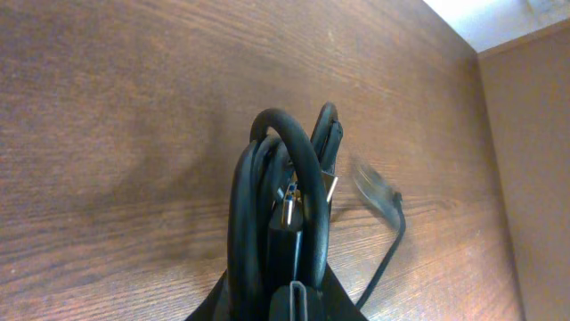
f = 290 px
From where the picture was taken, the spot at pixel column 346, row 242 is about 303 mm away.
From where the picture was taken, the spot at pixel column 229, row 178 is about 222 mm away.
From where the picture was taken, the spot at pixel column 480, row 238 is about 591 mm away.
From where the picture was taken, the spot at pixel column 548, row 66 is about 727 mm away.
